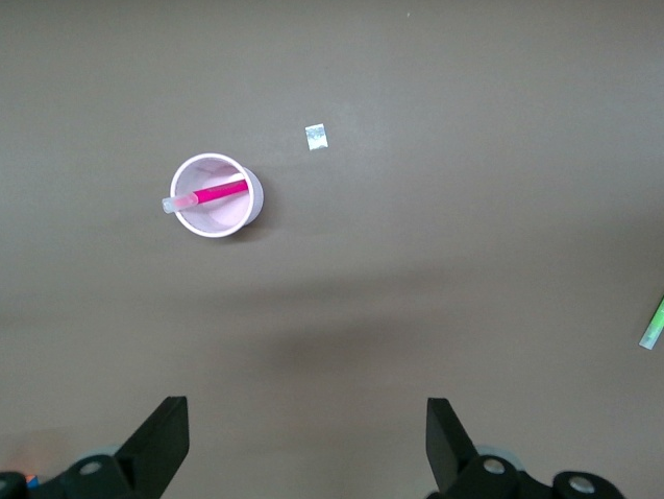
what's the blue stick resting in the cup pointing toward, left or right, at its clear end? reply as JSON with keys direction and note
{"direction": "left", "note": "the stick in the cup is pink, not blue"}
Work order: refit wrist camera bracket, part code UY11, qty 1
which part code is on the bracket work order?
The part code is UY11.
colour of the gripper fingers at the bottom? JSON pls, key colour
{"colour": "black"}
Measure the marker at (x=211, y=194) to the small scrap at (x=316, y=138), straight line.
15.4 centimetres.
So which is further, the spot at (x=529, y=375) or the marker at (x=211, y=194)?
The spot at (x=529, y=375).
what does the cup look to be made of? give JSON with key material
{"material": "plastic"}
